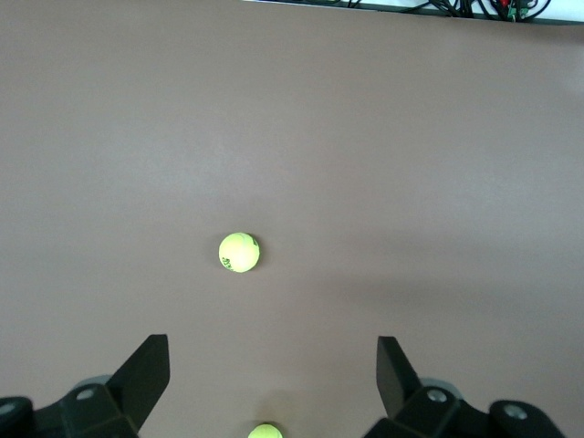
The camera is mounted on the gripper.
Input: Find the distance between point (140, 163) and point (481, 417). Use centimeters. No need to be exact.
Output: Approximately 65 centimeters.
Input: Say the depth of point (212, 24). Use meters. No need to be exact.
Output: Approximately 0.62 meters.
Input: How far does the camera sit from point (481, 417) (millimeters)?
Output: Approximately 103 millimeters.
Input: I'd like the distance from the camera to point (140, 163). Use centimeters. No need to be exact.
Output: Approximately 64 centimeters.
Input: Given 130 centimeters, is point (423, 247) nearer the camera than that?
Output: Yes.
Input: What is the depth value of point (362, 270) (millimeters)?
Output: Approximately 639 millimeters.
